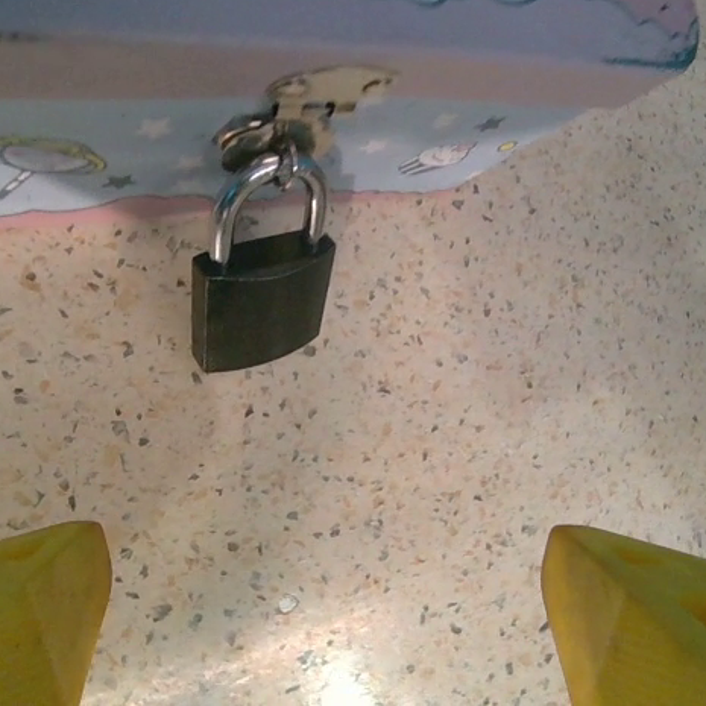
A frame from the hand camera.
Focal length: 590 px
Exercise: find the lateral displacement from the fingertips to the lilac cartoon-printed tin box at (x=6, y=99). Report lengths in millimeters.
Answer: 41 left
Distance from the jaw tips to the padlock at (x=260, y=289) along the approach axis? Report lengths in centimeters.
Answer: 4.7
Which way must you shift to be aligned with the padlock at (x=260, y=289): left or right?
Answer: left
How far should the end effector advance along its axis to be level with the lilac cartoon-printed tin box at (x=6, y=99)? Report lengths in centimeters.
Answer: 1.3
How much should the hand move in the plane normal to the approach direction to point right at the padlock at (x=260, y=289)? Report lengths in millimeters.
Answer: 14 left / 26 up
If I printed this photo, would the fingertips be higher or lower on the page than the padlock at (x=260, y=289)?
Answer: lower
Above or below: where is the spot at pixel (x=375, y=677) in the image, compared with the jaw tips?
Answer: below
